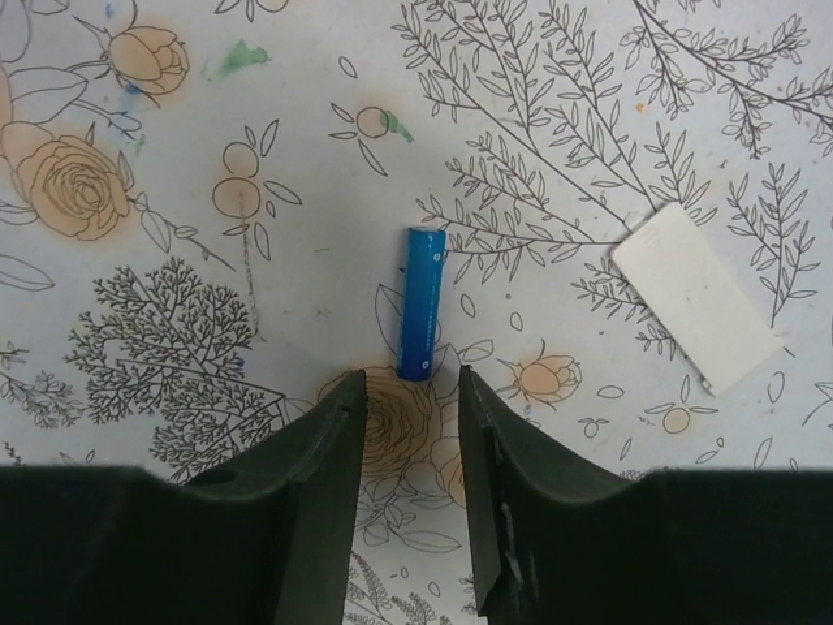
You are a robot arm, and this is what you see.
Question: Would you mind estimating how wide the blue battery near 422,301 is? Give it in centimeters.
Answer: 1.0

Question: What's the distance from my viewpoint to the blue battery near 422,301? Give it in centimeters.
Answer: 14.3

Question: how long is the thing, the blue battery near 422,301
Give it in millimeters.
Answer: 44

